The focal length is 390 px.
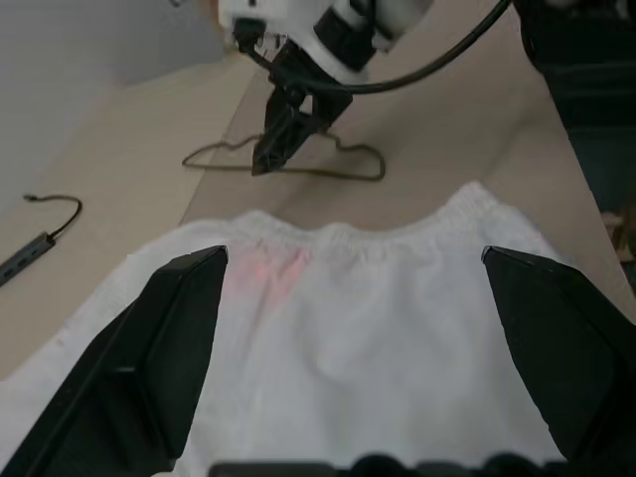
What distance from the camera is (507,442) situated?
188mm

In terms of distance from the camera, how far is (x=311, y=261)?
0.291 meters

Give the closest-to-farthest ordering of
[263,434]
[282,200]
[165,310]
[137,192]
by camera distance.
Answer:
[165,310] < [263,434] < [282,200] < [137,192]

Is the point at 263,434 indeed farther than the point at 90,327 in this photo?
No

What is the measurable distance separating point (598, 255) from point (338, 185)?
8.23 inches

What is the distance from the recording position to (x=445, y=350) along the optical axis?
0.740ft

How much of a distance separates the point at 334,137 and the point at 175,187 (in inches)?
7.99

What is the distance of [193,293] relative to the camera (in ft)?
0.258

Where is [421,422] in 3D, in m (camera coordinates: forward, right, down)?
(0.206, 0.056, 0.097)

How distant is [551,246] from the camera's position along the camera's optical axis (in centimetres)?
23.6

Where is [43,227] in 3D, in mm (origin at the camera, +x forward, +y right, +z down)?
(531, -375, -19)

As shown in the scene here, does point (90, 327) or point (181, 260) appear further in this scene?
point (90, 327)

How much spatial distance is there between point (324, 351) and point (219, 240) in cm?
14.6

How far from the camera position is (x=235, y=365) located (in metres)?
0.260

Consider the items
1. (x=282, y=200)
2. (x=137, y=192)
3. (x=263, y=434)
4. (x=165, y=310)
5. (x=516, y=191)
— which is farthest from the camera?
(x=137, y=192)

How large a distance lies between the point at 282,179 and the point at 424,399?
0.851ft

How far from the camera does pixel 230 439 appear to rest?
229 millimetres

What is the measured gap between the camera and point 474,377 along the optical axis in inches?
8.32

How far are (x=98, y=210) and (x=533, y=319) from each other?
53.9 centimetres

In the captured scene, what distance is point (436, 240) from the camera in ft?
0.895

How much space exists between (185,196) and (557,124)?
0.378 meters

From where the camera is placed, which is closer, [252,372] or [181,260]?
[181,260]

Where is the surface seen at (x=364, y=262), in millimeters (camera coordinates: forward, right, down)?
(278, 34, 15)
